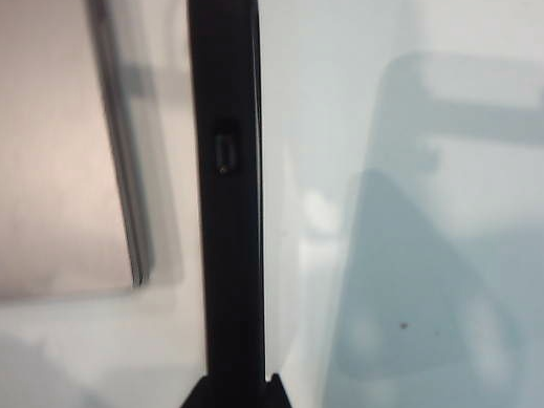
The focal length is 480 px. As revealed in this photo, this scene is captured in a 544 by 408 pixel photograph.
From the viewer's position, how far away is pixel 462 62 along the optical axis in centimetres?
18.5

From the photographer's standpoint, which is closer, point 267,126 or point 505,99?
point 505,99

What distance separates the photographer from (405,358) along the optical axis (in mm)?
196

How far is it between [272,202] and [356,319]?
0.06 meters

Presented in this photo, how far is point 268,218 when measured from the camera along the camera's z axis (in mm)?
211

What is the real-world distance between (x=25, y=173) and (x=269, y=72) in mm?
119

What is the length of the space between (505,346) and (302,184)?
104 mm

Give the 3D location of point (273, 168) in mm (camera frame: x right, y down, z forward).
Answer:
(0, -16, 209)

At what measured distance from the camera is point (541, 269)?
180 millimetres

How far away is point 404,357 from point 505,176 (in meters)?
0.08

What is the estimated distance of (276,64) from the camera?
20.6cm

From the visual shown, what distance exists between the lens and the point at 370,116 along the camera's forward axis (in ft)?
0.64

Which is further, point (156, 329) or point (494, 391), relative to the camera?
point (156, 329)

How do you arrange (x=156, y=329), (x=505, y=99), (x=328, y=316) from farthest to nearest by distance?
(x=156, y=329) → (x=328, y=316) → (x=505, y=99)

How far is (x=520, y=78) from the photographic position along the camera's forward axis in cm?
17.9

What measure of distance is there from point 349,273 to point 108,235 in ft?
0.35

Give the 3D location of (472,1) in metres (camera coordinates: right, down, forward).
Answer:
(0.077, -0.078, 0.183)

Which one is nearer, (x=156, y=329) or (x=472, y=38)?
(x=472, y=38)

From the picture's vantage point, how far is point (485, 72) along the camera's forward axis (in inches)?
7.19

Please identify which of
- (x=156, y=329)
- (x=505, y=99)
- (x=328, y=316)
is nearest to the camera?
(x=505, y=99)

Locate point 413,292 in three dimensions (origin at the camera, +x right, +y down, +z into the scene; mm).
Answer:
(58, 36, 195)

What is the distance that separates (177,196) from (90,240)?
42 mm

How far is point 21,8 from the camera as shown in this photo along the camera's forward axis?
21.6cm
